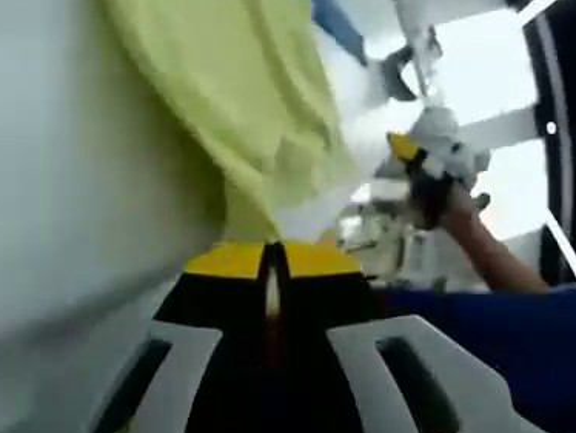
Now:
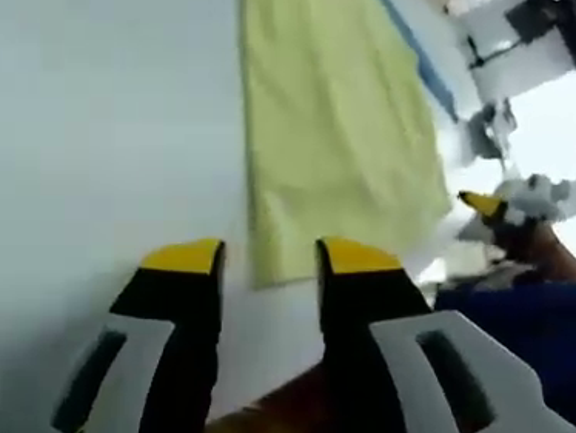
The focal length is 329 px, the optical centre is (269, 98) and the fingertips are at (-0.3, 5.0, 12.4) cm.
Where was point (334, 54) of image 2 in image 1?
[203, 10]
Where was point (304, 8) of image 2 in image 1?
out of view
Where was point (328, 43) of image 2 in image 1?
out of view
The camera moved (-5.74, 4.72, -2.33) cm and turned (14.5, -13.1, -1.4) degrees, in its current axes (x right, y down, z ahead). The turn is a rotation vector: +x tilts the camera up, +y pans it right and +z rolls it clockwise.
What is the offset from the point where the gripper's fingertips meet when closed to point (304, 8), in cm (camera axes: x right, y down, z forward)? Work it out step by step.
In image 1: out of view, so can't triangulate
Depth by eye ~ 25.0 cm
Right of the camera ~ 2.7 cm
Down from the camera ~ -7.0 cm
Offset = (right, down, depth) - fingertips = (2.7, -7.0, 25.0) - (-0.3, 5.0, 12.4) = (3.0, -12.0, 12.6) cm
Between the fingers? no
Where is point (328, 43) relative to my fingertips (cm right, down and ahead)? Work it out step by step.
In image 1: out of view, so can't triangulate
Depth by eye ~ 26.2 cm
Right of the camera = (x - centre x) * depth / focal length = (328 - 269) * 26.2 / 329 = 4.7 cm
Down from the camera = (y - centre y) * depth / focal length = (43 - 98) * 26.2 / 329 = -4.4 cm
Offset = (right, down, depth) - fingertips = (4.7, -4.4, 26.2) - (-0.3, 5.0, 12.4) = (5.0, -9.4, 13.8) cm
Between the fingers? no
